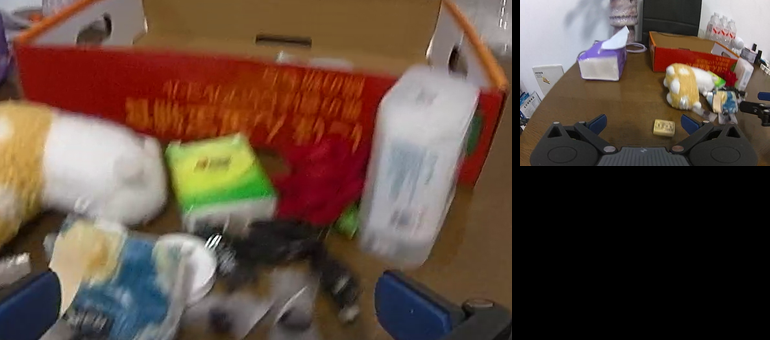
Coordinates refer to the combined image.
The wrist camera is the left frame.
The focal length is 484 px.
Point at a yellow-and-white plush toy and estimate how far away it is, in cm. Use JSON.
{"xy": [36, 178], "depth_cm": 24.0}
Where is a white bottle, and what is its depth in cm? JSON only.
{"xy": [412, 164], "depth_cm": 20.1}
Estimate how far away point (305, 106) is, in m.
0.28
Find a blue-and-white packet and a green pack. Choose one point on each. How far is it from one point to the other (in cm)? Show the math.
Blue-and-white packet: at (120, 287), depth ~ 19.4 cm
Green pack: at (217, 178), depth ~ 26.3 cm
Gap in the image plane ~ 5.9 cm
Depth gap = 26.3 - 19.4 = 6.9 cm
Straight-line distance = sqrt(gap in the image plane**2 + depth gap**2) = sqrt(5.9**2 + 6.9**2) = 9.1 cm
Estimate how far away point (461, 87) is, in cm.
21.9
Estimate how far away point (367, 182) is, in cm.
22.5
